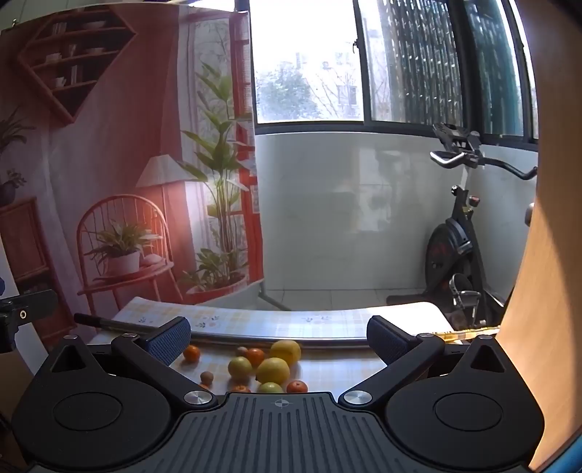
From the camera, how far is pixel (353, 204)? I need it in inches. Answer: 60.2
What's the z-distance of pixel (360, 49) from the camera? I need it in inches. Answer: 49.5
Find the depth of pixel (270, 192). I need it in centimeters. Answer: 154.0
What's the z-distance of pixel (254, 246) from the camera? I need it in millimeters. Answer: 1429
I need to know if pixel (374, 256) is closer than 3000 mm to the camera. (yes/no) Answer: Yes
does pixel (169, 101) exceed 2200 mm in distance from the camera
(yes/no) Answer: No
